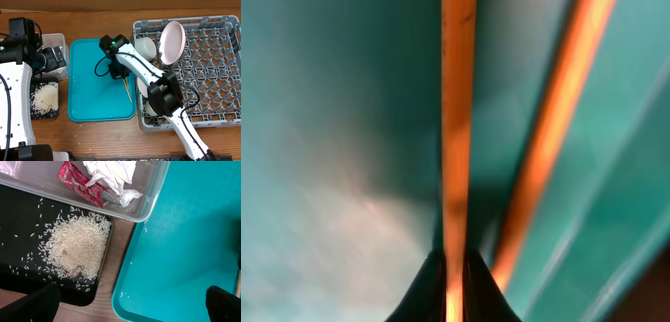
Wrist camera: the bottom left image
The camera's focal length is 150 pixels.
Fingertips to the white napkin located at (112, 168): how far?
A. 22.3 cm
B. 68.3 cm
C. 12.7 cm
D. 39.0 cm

A. 22.3 cm

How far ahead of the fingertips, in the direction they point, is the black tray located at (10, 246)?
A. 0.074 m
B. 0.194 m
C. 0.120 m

B. 0.194 m

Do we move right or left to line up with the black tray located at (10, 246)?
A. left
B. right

A. left

